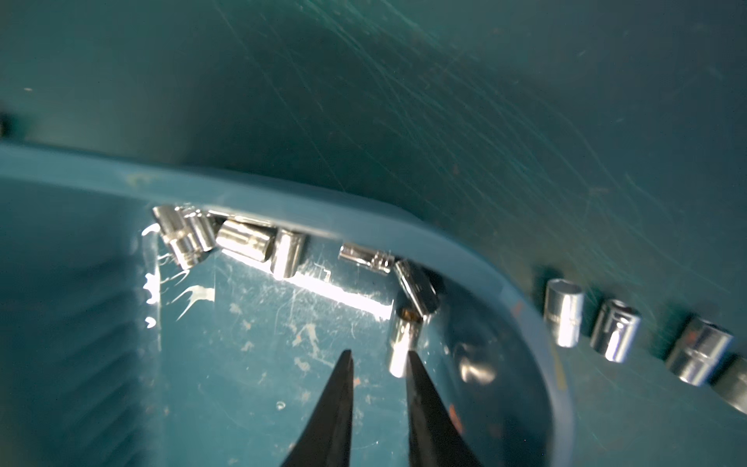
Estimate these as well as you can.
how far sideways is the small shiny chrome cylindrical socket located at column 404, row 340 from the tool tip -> Just about 1.3 cm right.
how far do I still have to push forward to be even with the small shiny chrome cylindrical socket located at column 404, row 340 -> Still 1.7 cm.
